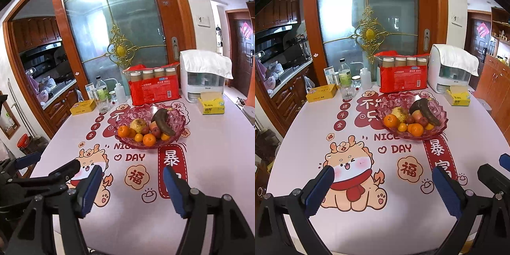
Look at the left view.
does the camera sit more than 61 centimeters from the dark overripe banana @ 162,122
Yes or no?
no
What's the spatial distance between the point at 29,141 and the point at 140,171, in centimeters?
about 147.6 centimeters
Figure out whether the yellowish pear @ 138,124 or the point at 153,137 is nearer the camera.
the point at 153,137
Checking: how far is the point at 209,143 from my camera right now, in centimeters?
about 38.7 centimeters
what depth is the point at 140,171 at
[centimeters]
about 37.9 centimeters
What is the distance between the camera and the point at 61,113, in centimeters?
about 160.4 centimeters
